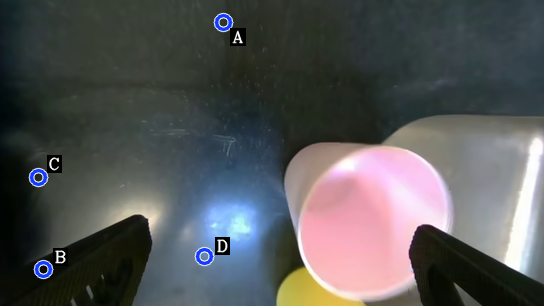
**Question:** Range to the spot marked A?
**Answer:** about 7.0 inches

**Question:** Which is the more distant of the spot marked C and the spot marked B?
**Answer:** the spot marked C

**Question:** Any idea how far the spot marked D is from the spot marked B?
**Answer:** about 5.7 inches

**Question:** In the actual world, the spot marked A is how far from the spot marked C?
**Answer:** about 6.1 inches

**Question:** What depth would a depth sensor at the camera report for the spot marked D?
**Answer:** about 8.0 inches

